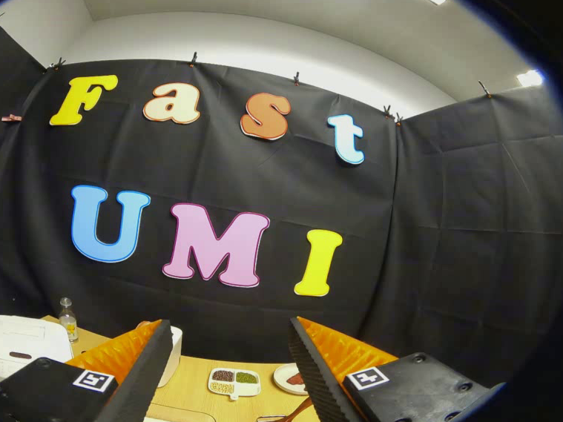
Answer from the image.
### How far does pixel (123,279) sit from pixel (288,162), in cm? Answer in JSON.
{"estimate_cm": 83.9}

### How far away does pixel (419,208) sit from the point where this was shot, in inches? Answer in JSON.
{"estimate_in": 39.4}

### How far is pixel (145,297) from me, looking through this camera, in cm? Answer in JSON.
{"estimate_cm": 72.0}

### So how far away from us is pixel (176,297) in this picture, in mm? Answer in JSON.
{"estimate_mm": 759}

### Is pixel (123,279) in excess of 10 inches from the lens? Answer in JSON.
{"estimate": true}

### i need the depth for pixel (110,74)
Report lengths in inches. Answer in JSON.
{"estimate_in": 26.9}

